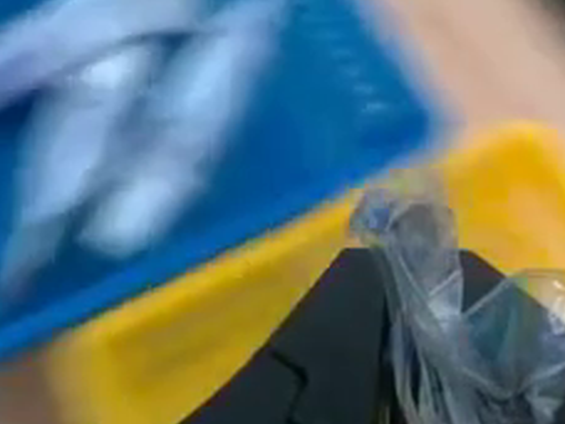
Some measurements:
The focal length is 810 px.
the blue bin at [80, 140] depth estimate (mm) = 231
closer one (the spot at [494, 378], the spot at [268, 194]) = spot at [494, 378]
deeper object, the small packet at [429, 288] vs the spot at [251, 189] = spot at [251, 189]
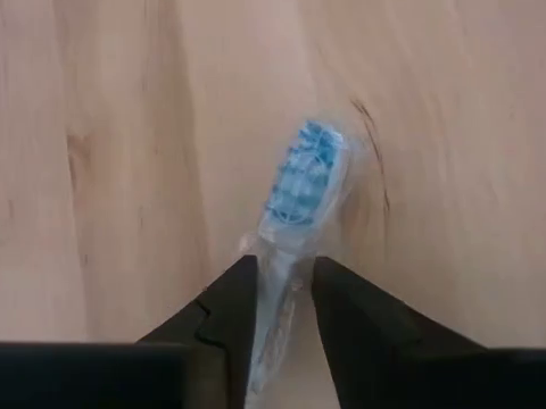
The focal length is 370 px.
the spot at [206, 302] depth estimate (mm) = 73
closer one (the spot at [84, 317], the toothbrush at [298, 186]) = toothbrush at [298, 186]
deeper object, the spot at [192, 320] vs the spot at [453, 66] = spot at [453, 66]
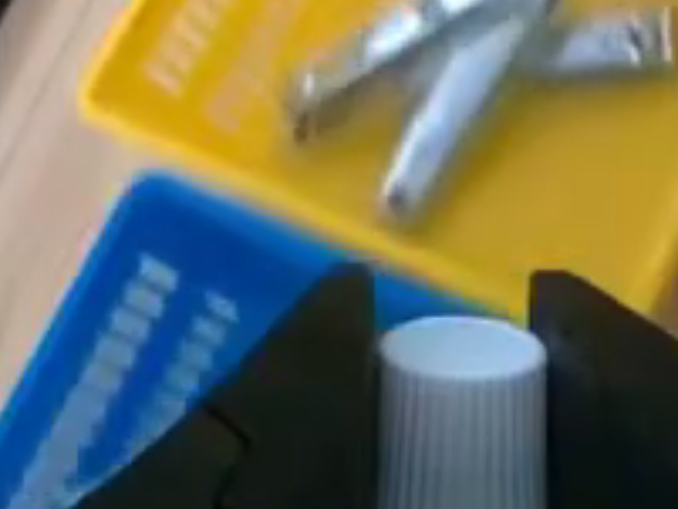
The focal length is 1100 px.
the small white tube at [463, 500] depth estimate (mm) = 89
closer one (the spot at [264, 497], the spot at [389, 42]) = spot at [264, 497]
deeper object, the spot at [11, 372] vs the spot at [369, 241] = spot at [11, 372]
